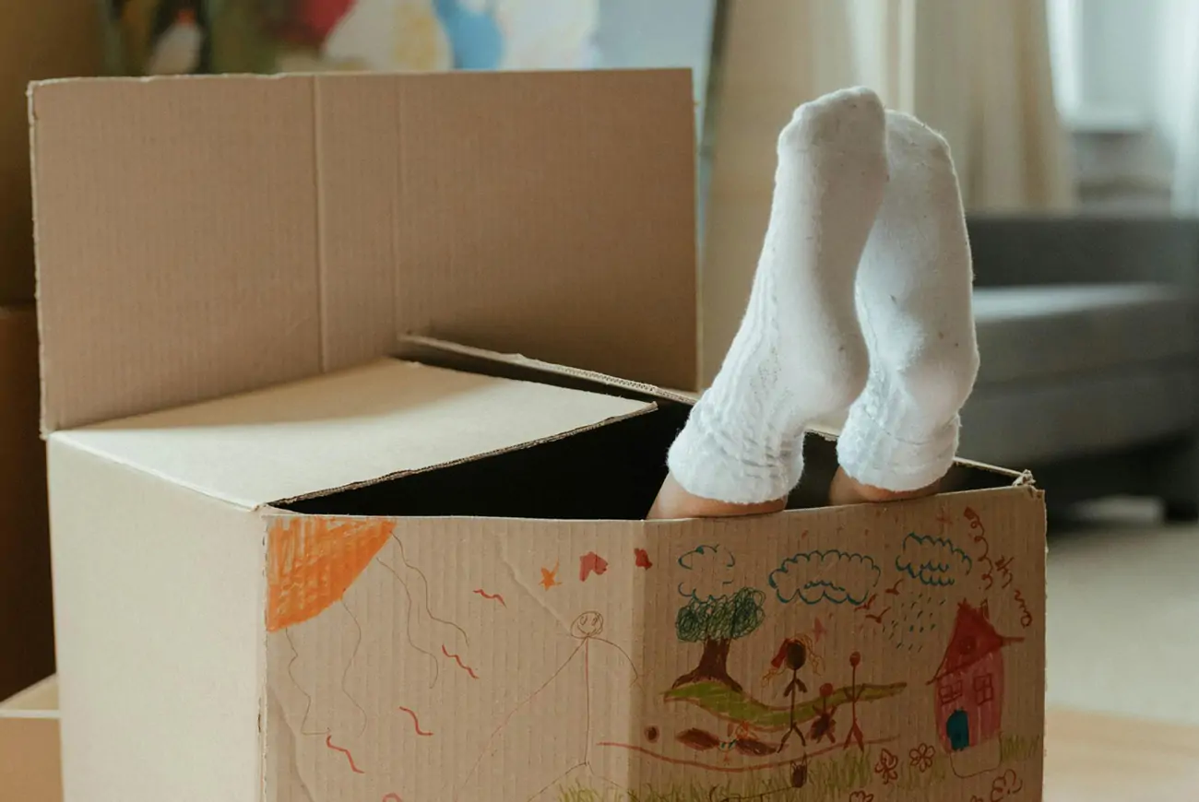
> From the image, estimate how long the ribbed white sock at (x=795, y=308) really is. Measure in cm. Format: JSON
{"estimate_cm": 24.0}
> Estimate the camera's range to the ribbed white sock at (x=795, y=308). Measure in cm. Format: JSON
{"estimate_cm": 108.0}
